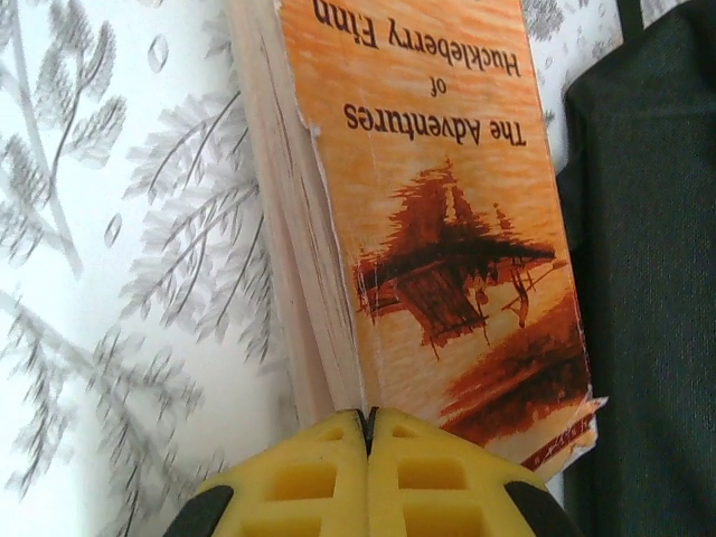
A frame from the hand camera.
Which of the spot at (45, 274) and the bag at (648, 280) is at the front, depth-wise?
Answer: The spot at (45, 274), by the look of it.
